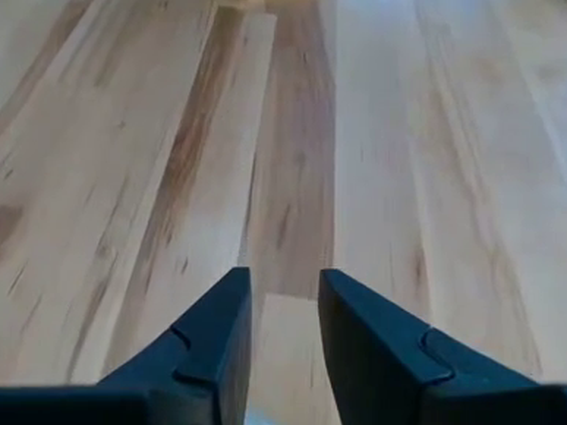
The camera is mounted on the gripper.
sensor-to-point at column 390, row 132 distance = 28.5 centimetres
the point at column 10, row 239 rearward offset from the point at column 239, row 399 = 12.1 centimetres
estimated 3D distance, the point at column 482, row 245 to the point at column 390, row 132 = 8.4 centimetres
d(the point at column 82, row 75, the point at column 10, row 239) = 12.1 centimetres
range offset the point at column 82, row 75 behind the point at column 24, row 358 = 10.5 centimetres
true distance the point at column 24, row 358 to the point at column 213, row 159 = 12.9 centimetres
